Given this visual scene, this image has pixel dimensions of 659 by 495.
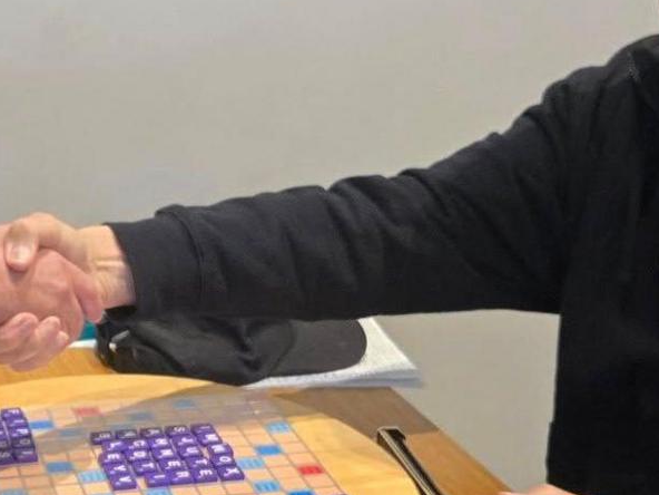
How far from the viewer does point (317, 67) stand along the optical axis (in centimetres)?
240

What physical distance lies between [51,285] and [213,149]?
3.13 ft

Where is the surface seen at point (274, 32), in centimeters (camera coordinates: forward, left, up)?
(234, 10, 37)

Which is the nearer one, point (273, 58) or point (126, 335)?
point (126, 335)

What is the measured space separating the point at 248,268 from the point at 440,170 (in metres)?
0.31

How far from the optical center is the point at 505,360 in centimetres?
272

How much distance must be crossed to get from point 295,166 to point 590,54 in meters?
0.58

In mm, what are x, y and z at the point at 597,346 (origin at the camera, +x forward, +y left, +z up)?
(1609, -296, -114)

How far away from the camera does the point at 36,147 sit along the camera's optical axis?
2241mm

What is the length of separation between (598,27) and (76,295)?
1389mm

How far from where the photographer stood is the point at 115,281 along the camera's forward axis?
5.16 feet

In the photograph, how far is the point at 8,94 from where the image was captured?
7.20 ft

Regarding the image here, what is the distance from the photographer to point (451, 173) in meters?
1.78

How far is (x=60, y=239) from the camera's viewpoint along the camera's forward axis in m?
1.51

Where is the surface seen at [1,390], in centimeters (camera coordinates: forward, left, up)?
(155, 39, -17)

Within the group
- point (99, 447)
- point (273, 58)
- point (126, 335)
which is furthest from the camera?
point (273, 58)

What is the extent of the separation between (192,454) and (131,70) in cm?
103

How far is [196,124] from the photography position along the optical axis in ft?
7.68

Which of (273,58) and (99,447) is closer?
(99,447)

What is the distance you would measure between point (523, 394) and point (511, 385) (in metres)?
0.03

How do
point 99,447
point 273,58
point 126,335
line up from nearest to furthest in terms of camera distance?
point 99,447 → point 126,335 → point 273,58

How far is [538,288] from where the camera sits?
5.88ft
